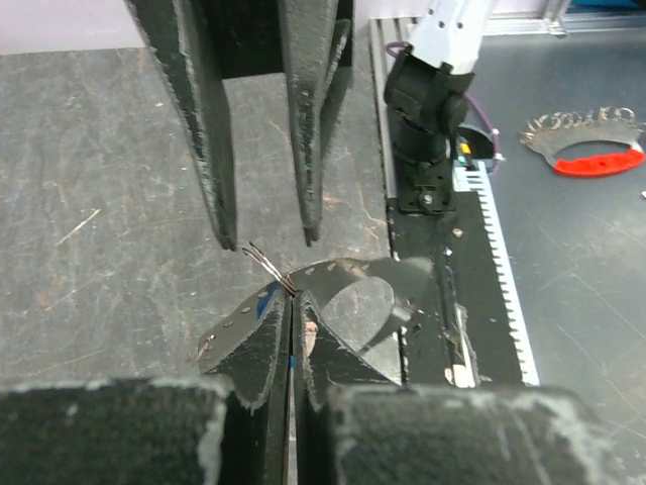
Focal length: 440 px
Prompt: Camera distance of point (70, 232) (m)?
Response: ~0.53 m

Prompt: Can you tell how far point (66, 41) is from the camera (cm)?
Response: ~76 cm

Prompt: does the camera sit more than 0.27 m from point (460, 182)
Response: Yes

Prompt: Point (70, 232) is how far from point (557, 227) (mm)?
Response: ~594 mm

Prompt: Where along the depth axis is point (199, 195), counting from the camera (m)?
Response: ~0.56 m

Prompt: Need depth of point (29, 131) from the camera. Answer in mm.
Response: ~628 mm

